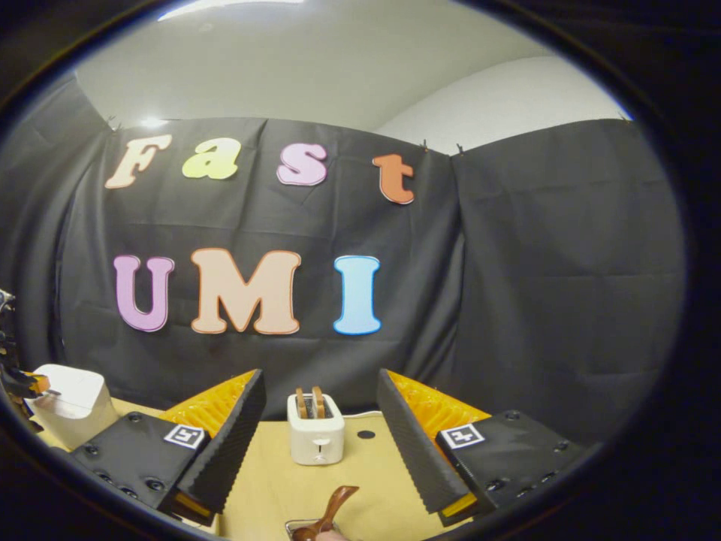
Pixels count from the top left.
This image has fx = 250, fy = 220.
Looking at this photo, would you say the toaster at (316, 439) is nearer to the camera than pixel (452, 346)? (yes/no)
yes
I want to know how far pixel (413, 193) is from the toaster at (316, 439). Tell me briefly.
Around 106.8 centimetres.
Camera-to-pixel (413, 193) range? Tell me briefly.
Around 102.1 centimetres.
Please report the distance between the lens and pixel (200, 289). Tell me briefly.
About 64.4 centimetres.
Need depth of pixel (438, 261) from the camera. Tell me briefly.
93.1 centimetres.
